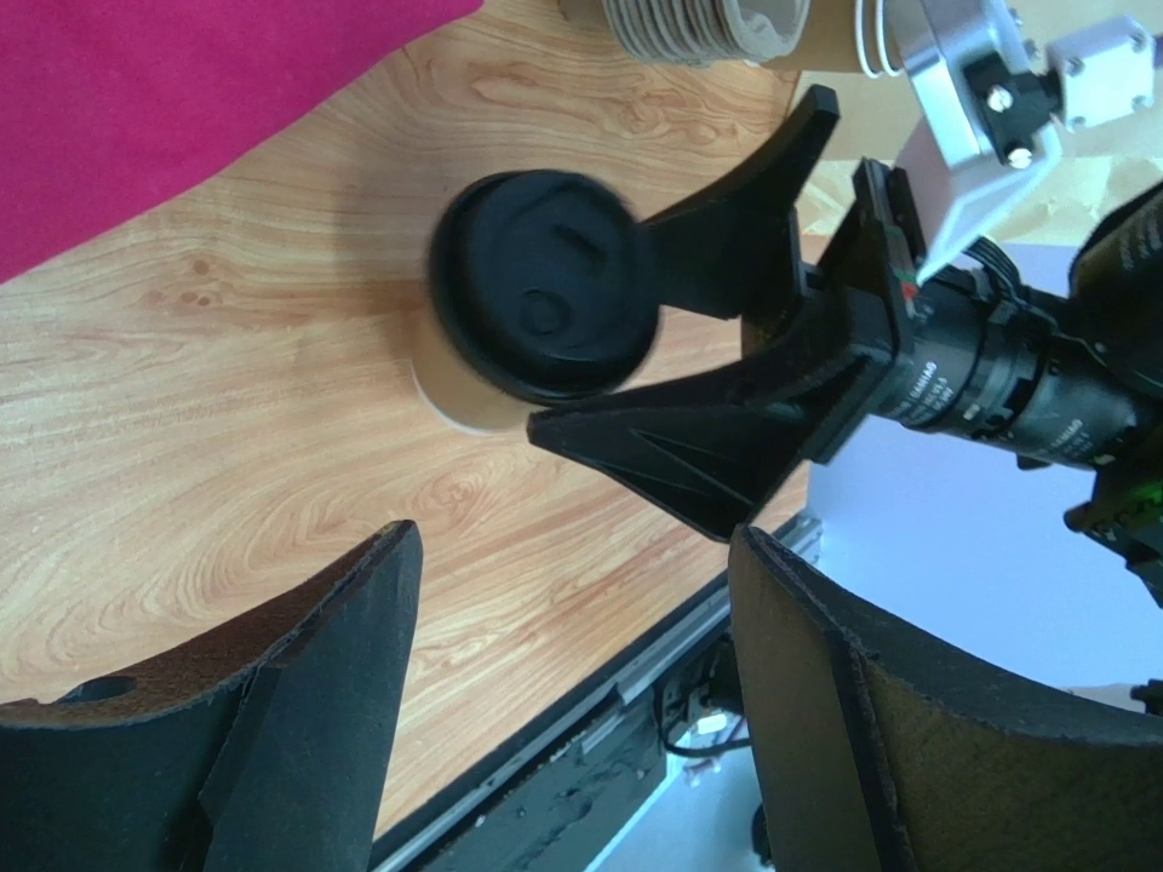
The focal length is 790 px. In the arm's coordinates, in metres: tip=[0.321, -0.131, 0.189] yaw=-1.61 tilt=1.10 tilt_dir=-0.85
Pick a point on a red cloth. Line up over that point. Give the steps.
Red cloth: pixel (10, 119)
Going straight down, the gripper lands at: (112, 428)
Error right in the image ≈ -0.026 m
Error up in the image ≈ 0.088 m
Image right, in the arm's axes = (cos(yaw), sin(yaw)) = (cos(-1.61), sin(-1.61)) = (-0.039, -0.999)
Image up, in the arm's axes = (-sin(yaw), cos(yaw)) = (0.999, -0.039)
Move = error right × image right + error up × image up = -0.026 × (-0.039, -0.999) + 0.088 × (0.999, -0.039) = (0.089, 0.023) m
Goal = tip + move = (0.321, -0.131) + (0.089, 0.023) = (0.410, -0.108) m
Length of the move = √(0.089² + 0.023²) = 0.092 m
Already lined up (within 0.02 m)? 0.092 ≥ 0.02, so no
